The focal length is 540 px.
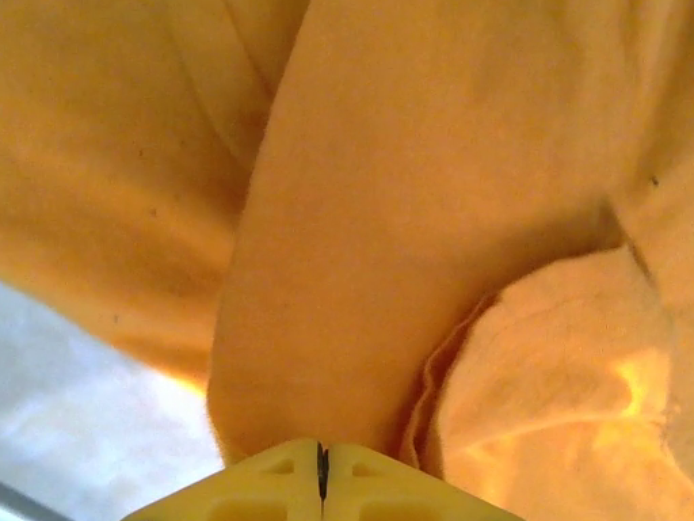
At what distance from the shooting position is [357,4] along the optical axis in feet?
0.344

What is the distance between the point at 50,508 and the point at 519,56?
18.8 cm

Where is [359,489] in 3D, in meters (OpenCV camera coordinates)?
(0.002, 0.032, 0.073)

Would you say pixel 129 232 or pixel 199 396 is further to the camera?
pixel 199 396

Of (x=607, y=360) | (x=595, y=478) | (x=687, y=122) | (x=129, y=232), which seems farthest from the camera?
(x=595, y=478)

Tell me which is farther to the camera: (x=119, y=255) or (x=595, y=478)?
(x=595, y=478)

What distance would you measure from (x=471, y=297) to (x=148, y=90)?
0.319ft

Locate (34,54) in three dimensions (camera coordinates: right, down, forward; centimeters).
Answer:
(-5.9, -3.9, 9.8)

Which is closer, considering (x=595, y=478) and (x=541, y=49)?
(x=541, y=49)

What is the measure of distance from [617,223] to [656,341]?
0.043 meters

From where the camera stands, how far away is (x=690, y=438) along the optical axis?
22.5cm

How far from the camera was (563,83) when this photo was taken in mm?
129

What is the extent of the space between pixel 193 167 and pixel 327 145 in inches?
1.19

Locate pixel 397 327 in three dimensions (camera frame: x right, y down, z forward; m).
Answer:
(0.013, 0.018, 0.142)

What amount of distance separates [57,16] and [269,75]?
0.042 metres

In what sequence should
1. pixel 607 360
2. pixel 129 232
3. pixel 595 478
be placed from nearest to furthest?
pixel 129 232
pixel 607 360
pixel 595 478

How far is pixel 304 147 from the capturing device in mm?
113

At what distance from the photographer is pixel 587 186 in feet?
0.482

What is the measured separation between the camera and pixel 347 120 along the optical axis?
115mm

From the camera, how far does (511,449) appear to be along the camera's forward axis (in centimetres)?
19.6

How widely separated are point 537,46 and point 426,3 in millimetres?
30

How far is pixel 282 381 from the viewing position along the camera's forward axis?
0.405ft

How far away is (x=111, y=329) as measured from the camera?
0.441 ft
